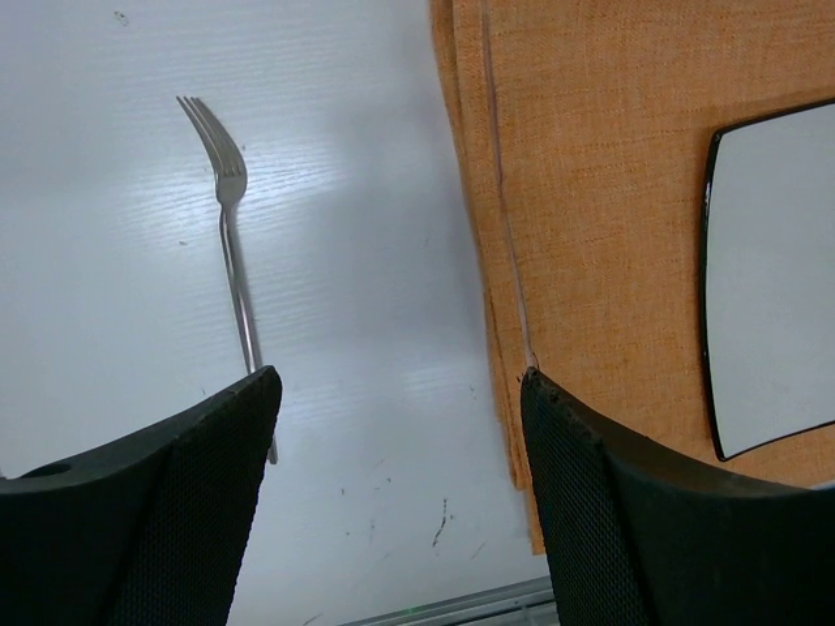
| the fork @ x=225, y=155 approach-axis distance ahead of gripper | 16.1 cm |
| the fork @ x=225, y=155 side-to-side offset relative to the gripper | 10.0 cm to the left |
